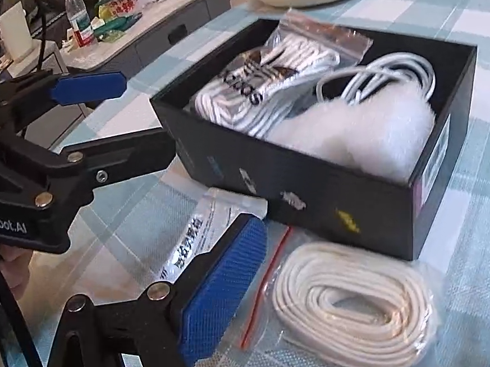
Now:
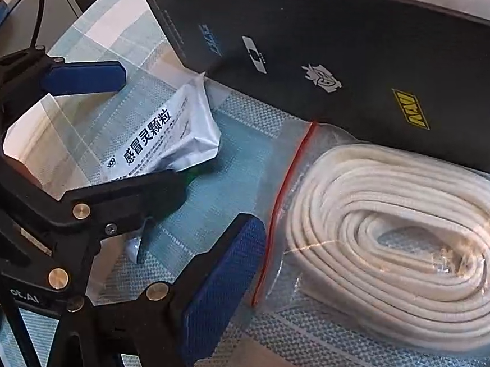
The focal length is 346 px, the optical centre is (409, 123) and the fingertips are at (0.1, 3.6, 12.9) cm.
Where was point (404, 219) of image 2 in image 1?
[348, 291]
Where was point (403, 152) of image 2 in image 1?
[348, 247]
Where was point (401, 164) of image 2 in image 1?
[346, 255]
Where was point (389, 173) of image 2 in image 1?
[339, 261]
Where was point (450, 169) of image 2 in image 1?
[378, 258]
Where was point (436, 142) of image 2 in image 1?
[368, 241]
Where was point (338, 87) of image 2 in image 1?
[303, 206]
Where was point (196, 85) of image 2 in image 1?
[209, 198]
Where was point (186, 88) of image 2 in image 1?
[203, 201]
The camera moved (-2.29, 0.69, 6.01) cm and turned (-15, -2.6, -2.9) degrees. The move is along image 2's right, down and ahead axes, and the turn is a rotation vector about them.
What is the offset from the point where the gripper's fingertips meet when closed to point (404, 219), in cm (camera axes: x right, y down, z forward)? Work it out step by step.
Match in image 1: (348, 291)
Lens distortion: too large to triangulate
Estimated depth ≈ 9.9 cm
Right of the camera = (x − centre x) × depth / focal length = (404 − 409) × 9.9 / 346 = -0.1 cm
Down from the camera = (y − centre y) × depth / focal length = (219 − 123) × 9.9 / 346 = 2.7 cm
Offset = (right, down, depth) − fingertips = (-0.1, 2.7, 9.9) − (0.1, 3.6, 12.9) = (-0.2, -0.9, -3.0) cm
Between the fingers? maybe
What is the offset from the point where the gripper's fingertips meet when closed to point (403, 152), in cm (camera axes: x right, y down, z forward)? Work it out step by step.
Match in image 1: (348, 247)
Lens distortion: too large to triangulate
Estimated depth ≈ 11.8 cm
Right of the camera = (x − centre x) × depth / focal length = (403 − 409) × 11.8 / 346 = -0.2 cm
Down from the camera = (y − centre y) × depth / focal length = (152 − 123) × 11.8 / 346 = 1.0 cm
Offset = (right, down, depth) − fingertips = (-0.2, 1.0, 11.8) − (0.1, 3.6, 12.9) = (-0.3, -2.6, -1.1) cm
Between the fingers? no
